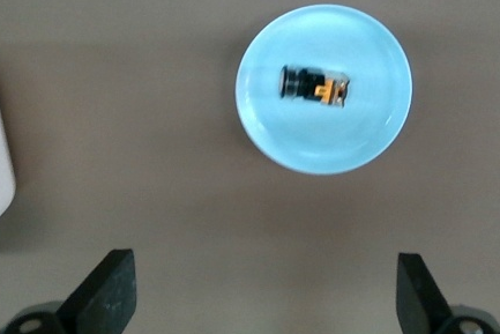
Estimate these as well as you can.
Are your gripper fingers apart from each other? Yes, there is a wide gap between them.
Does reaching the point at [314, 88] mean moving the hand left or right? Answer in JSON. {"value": "right"}
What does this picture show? It shows a small black, orange and clear object resting on a round light blue dish, with two dark gripper fingers at the bottom of the view.
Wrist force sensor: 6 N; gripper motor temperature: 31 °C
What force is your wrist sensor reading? 6 N
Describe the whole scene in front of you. I'm looking at a plain greyish-brown surface with a round, light blue dish near the top, holding a small black, orange and clear part. My two dark gripper fingers reach in from the bottom corners with nothing between them. Part of a white object is visible at the left edge.
